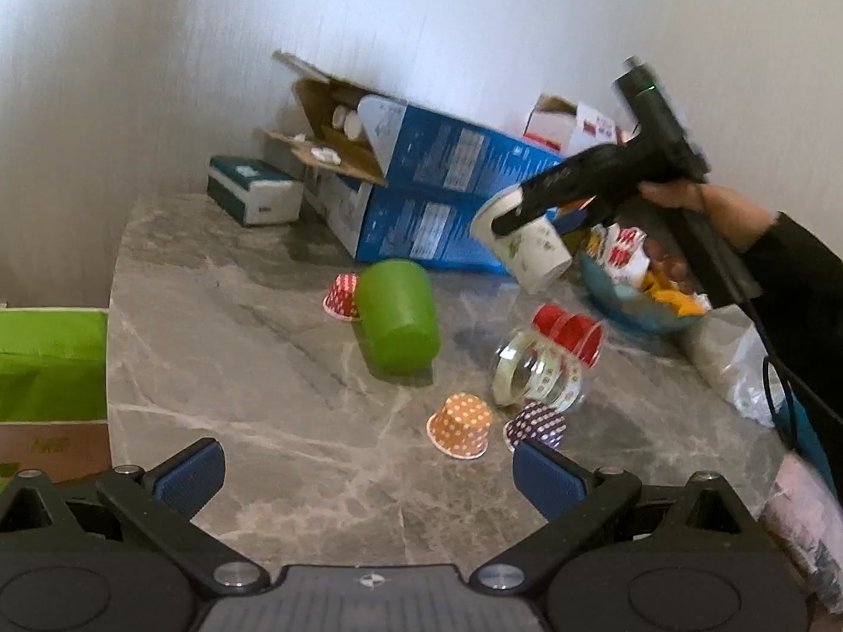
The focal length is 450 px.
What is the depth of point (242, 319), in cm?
38.8
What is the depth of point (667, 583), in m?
0.05
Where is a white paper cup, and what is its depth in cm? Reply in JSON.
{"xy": [532, 254], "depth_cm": 34.5}
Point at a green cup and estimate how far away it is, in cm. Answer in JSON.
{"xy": [392, 295], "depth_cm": 37.0}
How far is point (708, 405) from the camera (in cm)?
48.5
